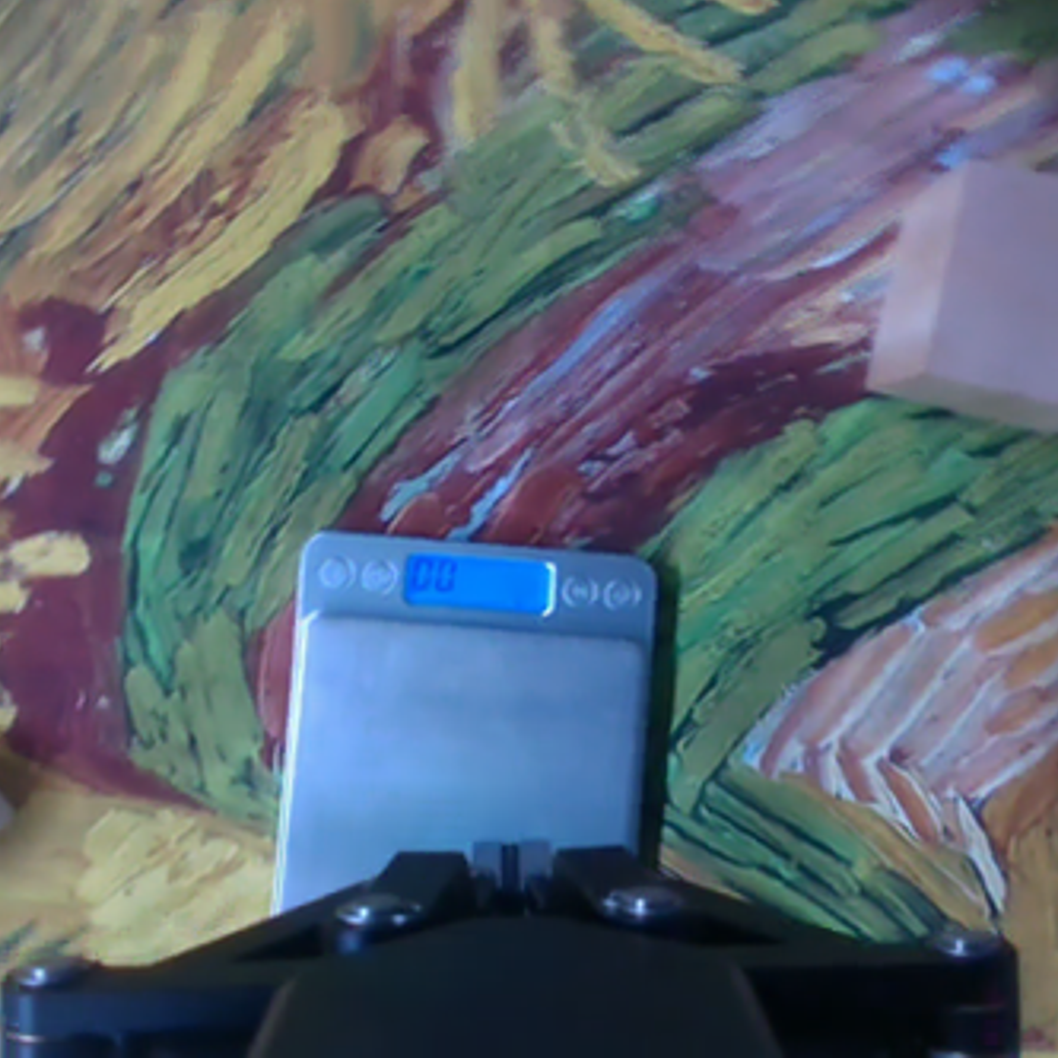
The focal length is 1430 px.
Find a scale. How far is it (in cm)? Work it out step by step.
Location: (468, 703)
Edges: (290, 720), (648, 747)
Size in pixels = sqrt((648 - 290)**2 + (747 - 720)**2) = 359 px
Real size ~ 10.5 cm
Distance = focal length * real size / size in pixels = 1430 * 10.5 / 359 = 41.8 cm
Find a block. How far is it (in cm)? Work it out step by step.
Location: (1030, 252)
Edges: (999, 421), (1051, 176)
Size in pixels = sqrt((1051 - 999)**2 + (421 - 176)**2) = 250 px
Real size ~ 6.9 cm
Distance = focal length * real size / size in pixels = 1430 * 6.9 / 250 = 39.5 cm
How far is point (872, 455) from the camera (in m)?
0.435
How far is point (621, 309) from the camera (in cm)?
43.3
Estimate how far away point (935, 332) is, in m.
0.378
